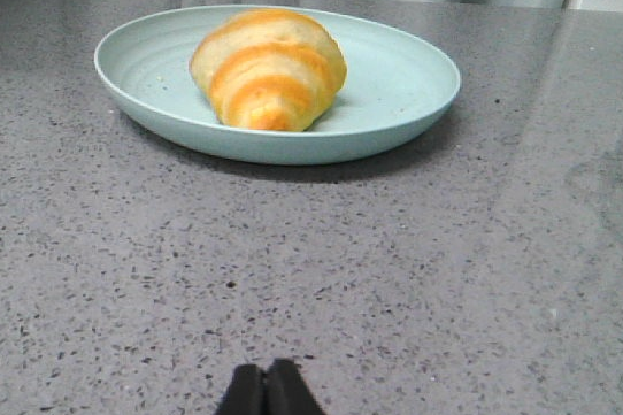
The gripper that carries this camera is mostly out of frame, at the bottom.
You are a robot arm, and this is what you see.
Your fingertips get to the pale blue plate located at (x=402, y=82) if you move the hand 0.086 metres to the right, 0.046 metres up and 0.268 metres forward.
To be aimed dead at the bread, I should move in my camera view up.
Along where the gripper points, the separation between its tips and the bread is 0.191 metres.
